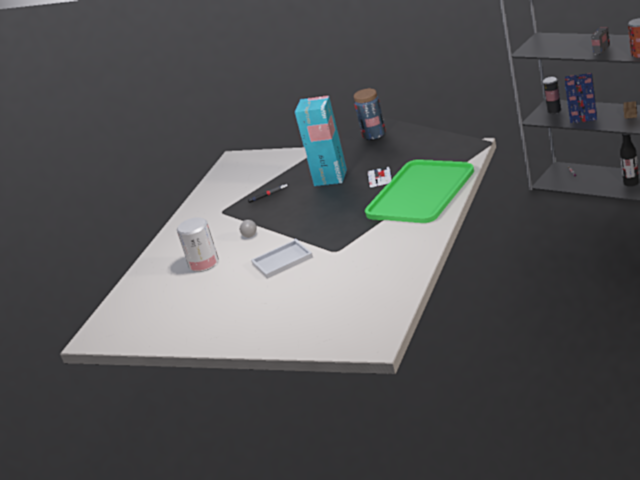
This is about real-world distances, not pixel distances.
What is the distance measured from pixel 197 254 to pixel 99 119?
12.341 ft

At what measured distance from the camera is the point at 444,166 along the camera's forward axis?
9.630 ft

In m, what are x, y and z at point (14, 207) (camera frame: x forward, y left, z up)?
(5.595, 1.450, 0.154)

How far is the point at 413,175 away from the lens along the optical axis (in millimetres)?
2931

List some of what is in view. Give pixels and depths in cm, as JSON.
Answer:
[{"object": "tray", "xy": [420, 191], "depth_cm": 285.2}]

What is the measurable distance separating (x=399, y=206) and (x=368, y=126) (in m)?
0.40

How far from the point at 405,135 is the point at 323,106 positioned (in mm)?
336

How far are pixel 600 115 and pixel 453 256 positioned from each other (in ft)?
2.52

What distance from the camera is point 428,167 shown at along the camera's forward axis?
2.95m

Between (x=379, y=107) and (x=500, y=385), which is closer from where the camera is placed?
(x=379, y=107)

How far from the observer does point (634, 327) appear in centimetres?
372.9

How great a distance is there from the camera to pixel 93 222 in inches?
207.18

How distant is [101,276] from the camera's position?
481.4 centimetres

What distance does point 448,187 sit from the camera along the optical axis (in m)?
2.84

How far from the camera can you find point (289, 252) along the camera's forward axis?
9.006 ft

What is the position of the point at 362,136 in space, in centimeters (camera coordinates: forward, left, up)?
(317.8, -11.5, 27.9)

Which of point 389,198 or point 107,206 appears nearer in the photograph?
point 389,198

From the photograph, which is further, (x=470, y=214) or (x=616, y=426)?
(x=470, y=214)
